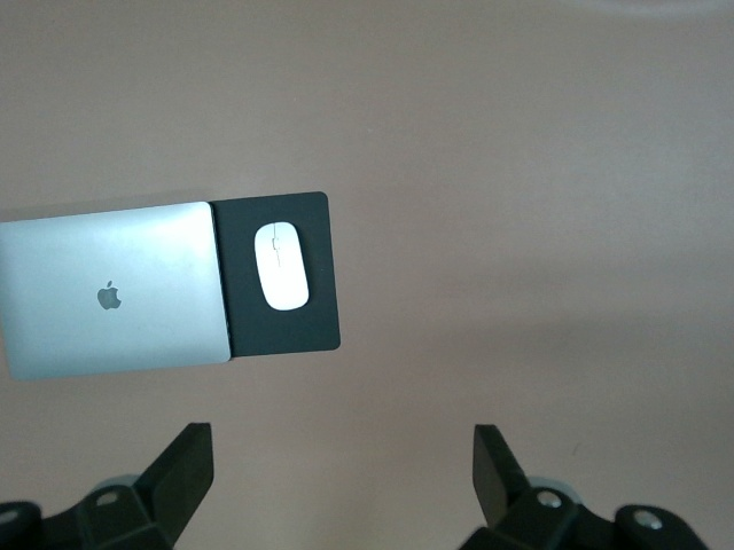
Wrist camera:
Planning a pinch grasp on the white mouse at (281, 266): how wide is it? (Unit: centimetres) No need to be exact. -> Roughly 6 centimetres.
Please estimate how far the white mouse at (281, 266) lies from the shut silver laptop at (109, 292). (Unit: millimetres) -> 231 millimetres or so.
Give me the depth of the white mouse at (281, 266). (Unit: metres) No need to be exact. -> I'd say 0.57 metres.
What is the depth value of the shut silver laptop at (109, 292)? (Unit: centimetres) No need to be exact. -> 58 centimetres, roughly.
